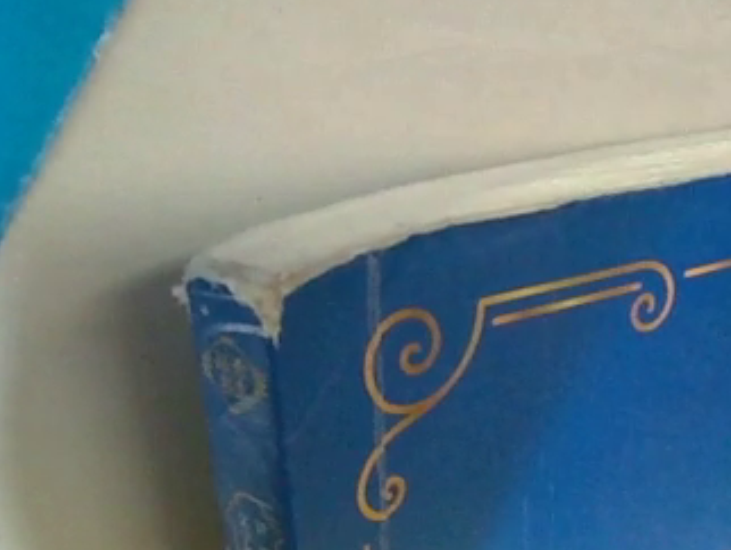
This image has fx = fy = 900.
[request] Please report the distance between the lens and the surface at (182, 10). Reply in plain English.
[reply] In this image, the depth of the surface at (182, 10) is roughly 0.067 m.
[request] Distance of the surface at (716, 192) from the lens? Reply in plain English.
[reply] The surface at (716, 192) lies at roughly 0.077 m from the camera.
[request] The surface at (609, 35) farther than the surface at (364, 296) by? Reply in plain English.
[reply] From the camera, the surface at (609, 35) is more distant than the surface at (364, 296) by 0.021 m.
[request] Range to the surface at (362, 528)? Reply in plain English.
[reply] The camera is separated from the surface at (362, 528) by 0.068 m.
